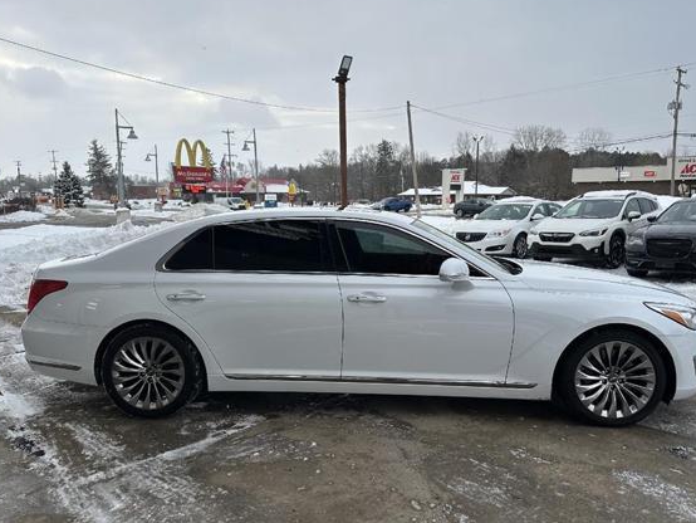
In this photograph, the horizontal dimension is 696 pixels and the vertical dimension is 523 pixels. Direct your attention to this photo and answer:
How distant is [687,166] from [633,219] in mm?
61435

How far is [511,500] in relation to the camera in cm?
314

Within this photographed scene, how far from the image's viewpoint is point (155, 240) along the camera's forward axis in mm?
4353

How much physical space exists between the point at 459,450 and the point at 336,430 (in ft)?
2.83

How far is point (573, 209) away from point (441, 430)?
1115 cm

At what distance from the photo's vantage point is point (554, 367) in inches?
158

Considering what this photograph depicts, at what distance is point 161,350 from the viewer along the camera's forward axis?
13.7 feet

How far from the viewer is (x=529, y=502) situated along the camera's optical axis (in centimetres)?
313

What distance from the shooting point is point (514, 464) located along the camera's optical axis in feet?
11.6

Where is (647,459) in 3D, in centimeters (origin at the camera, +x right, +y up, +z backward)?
(190, -126, -361)

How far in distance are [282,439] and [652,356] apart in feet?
8.67

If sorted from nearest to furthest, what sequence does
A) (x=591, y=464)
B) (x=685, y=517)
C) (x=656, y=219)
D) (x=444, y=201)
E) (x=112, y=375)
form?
1. (x=685, y=517)
2. (x=591, y=464)
3. (x=112, y=375)
4. (x=656, y=219)
5. (x=444, y=201)

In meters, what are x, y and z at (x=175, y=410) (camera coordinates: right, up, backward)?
(-1.29, -1.11, -4.24)

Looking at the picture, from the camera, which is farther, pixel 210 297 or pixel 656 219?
pixel 656 219

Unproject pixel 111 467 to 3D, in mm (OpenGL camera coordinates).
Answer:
(-1465, -1271, -3514)

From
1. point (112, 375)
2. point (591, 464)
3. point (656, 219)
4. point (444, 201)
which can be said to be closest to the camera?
point (591, 464)

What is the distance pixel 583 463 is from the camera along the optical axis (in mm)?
3549

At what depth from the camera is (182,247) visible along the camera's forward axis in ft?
14.1

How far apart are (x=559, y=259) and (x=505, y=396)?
10.4m

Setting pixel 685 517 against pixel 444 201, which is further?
pixel 444 201

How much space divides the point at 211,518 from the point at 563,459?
217 cm

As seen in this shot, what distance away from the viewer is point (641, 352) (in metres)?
4.00

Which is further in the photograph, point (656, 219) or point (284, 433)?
point (656, 219)
